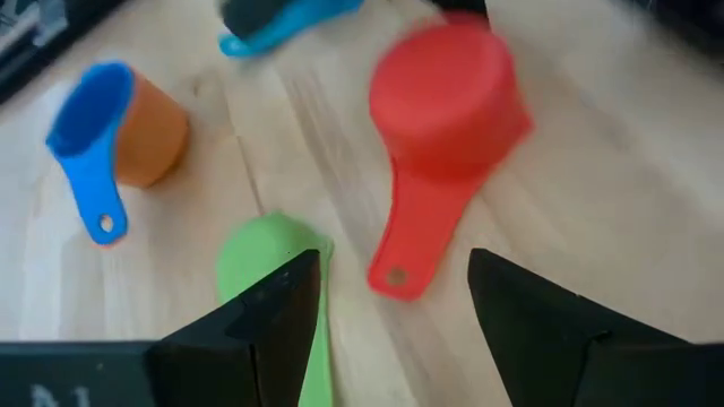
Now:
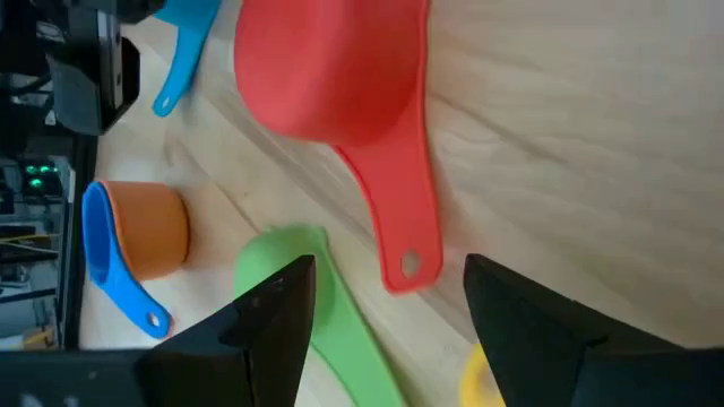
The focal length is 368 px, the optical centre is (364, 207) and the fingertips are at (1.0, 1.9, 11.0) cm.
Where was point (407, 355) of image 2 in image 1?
[355, 390]
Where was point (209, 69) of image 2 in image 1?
[296, 52]
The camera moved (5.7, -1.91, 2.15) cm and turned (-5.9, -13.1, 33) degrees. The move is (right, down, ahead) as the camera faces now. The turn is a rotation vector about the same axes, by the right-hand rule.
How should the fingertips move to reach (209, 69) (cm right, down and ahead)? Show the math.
In image 1: (296, 52)
Lens distortion: small
Corrected for the turn = (296, 52) rotated by (5.9, 13.1, -33) degrees = (292, 55)
Parallax in x = 292 − 209 = 83 px
Pixels from centre = 292 − 364 = -72 px
Depth = (focal length × move right − pixels from centre × move ahead) ÷ parallax = (368 × 5.7 − (-72) × 2.15) ÷ 83 = (2097.6 − (-154.8)) ÷ 83 = 2252.4 ÷ 83 = 27.1 cm
Right of the camera ≈ -11.6 cm
Down from the camera ≈ -10.3 cm
Offset = (right, down, depth) − fingertips = (-11.6, -10.3, 27.1) − (1.0, 1.9, 11.0) = (-12.6, -12.2, 16.1) cm
Is that point where the fingertips would close? no
